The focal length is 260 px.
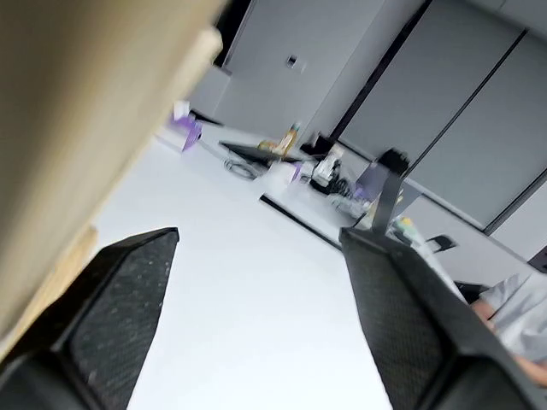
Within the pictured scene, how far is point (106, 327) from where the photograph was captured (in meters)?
0.06

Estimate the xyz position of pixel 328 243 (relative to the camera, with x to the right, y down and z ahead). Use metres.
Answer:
(0.138, 0.057, 0.607)

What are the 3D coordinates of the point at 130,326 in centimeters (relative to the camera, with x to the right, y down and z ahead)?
(-3.6, 2.7, 6.7)

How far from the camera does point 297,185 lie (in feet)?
2.92

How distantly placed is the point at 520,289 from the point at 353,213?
67.4 cm

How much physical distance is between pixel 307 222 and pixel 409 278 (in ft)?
1.91

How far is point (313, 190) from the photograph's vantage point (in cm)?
94.2

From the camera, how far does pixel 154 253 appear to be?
0.08m

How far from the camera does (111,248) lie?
0.07m

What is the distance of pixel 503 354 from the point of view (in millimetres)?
48

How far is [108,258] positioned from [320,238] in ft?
1.85

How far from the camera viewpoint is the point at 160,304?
3.30 inches

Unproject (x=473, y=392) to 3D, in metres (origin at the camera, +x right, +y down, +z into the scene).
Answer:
(0.038, 0.032, 0.048)

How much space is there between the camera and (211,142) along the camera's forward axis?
0.77 m

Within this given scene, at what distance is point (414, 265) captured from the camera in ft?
0.22

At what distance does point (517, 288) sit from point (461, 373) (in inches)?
50.73

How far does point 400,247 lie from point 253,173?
69.0 centimetres
